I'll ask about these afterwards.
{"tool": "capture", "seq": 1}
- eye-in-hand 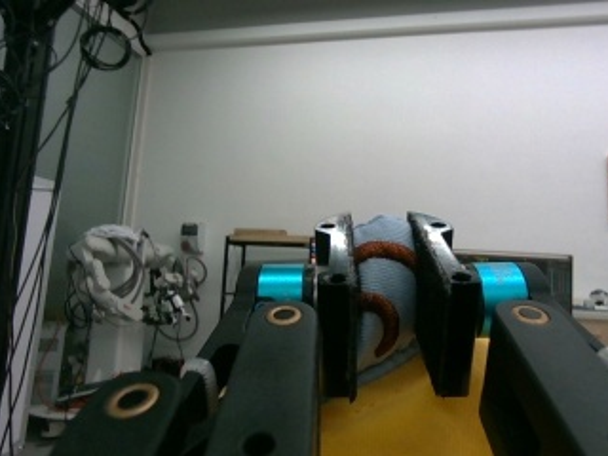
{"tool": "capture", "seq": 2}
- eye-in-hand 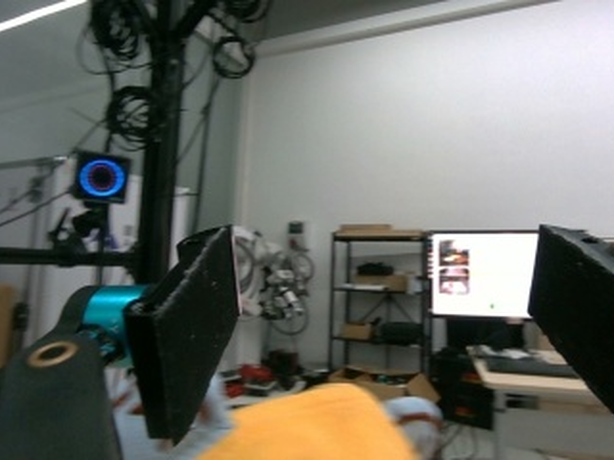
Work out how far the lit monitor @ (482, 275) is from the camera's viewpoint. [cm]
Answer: That's 166 cm.
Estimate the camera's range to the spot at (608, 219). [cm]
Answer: I'd say 267 cm.
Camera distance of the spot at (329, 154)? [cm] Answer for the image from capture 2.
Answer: It's roughly 369 cm from the lens.
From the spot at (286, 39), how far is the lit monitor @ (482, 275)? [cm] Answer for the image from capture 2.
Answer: Just about 331 cm.
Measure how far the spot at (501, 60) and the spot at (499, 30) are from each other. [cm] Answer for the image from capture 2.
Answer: I get 27 cm.
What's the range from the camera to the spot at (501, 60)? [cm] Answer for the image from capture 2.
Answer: That's 314 cm.
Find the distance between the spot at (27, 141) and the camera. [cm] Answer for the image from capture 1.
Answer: 127 cm, roughly.
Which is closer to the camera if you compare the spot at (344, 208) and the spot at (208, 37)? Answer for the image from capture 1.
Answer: That would be the spot at (344, 208).
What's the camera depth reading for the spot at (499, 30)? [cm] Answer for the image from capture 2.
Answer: Its depth is about 318 cm.
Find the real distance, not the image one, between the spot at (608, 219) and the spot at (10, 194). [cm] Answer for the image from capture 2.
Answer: ~347 cm
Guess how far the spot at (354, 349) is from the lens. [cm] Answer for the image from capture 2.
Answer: The spot at (354, 349) sits about 337 cm away.
